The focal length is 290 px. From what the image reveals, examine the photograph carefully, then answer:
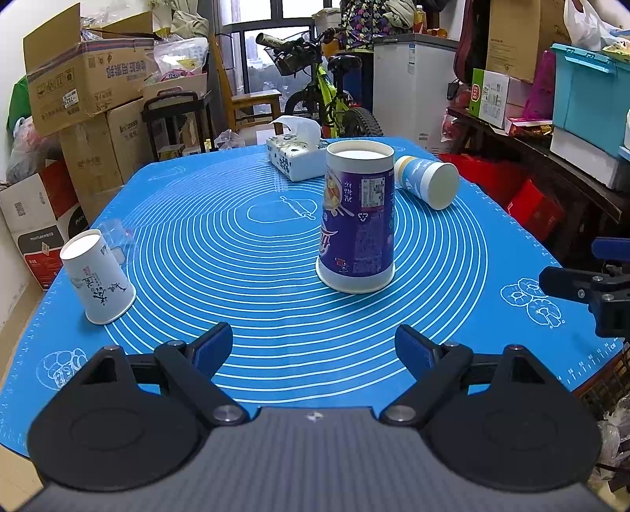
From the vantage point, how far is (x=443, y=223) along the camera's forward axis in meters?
0.356

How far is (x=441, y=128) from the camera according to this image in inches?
52.08

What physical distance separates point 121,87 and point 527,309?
105.3 cm

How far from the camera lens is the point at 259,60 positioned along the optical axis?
2486 millimetres

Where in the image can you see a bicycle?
[335,98]

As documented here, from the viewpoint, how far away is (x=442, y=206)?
37.9 cm

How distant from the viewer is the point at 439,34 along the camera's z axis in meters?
1.098

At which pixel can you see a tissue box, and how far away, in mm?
(297, 156), 437 mm

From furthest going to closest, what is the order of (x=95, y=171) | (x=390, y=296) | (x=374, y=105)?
(x=374, y=105)
(x=95, y=171)
(x=390, y=296)

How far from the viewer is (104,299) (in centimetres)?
22.5

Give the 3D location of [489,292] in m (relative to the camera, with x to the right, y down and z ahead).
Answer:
(0.173, 0.036, 0.255)

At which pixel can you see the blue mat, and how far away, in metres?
(244, 252), 0.320 metres

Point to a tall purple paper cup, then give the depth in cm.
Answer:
(357,220), 22.7 cm

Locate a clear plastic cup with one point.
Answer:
[114, 238]

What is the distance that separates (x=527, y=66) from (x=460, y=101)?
1.552ft

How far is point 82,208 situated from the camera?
77.7 cm

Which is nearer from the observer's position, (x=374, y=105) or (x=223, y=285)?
(x=223, y=285)

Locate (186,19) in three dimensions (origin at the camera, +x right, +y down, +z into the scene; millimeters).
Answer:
(-741, -1365, 1155)

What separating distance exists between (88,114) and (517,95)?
1.333 meters

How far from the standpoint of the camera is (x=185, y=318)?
0.245 metres

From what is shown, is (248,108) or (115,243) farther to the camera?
(248,108)

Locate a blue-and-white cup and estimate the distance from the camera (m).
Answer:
(427, 181), 0.354 m

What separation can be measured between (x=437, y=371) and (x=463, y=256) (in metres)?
0.262
